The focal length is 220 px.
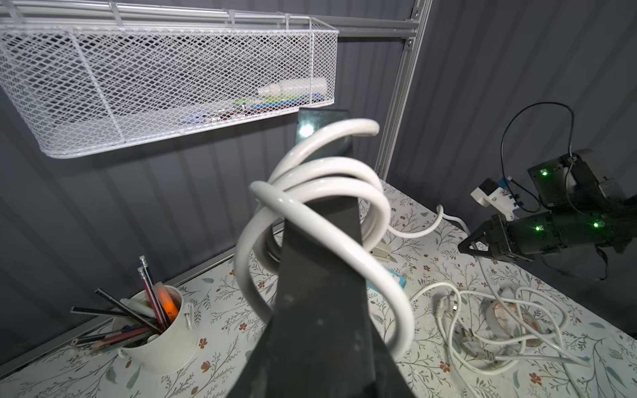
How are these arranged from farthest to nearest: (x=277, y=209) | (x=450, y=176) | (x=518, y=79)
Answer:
(x=450, y=176)
(x=518, y=79)
(x=277, y=209)

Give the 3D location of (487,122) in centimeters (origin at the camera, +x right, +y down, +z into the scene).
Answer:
(43.5, -18.4, 57.3)

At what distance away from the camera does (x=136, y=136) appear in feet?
0.839

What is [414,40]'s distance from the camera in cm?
62.7

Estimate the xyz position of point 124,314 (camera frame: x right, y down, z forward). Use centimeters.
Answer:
(-29.2, 16.3, 33.6)

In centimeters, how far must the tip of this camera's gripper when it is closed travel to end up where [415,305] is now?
48.8

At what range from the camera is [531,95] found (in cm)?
49.5

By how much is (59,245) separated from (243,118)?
366mm

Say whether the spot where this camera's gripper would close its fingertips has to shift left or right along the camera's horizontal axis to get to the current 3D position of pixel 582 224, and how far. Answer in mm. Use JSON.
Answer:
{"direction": "right", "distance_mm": 373}

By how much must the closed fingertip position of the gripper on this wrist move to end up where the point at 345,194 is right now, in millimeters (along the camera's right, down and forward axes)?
(10, -52, -11)

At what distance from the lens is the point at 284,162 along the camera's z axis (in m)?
0.090

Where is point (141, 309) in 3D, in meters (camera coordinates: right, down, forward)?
(-0.284, 0.166, 0.358)

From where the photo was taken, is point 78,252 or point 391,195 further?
point 391,195

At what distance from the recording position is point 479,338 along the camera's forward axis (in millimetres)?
448

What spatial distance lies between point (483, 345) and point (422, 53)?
69.4 centimetres

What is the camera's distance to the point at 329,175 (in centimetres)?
8.7

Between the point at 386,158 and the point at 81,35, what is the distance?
2.626ft

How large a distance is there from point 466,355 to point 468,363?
0.016 meters

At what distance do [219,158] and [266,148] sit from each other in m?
0.109

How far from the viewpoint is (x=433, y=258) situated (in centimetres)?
59.4

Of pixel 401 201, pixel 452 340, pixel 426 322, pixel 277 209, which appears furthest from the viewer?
pixel 401 201

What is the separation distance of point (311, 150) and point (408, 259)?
22.75 inches

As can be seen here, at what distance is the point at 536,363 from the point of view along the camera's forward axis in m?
0.424

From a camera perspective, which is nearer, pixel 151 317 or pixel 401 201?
pixel 151 317

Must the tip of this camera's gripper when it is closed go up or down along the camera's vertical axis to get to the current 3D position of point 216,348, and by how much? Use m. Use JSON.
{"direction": "down", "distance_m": 0.210}

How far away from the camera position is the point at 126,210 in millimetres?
403

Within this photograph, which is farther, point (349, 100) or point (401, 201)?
point (401, 201)
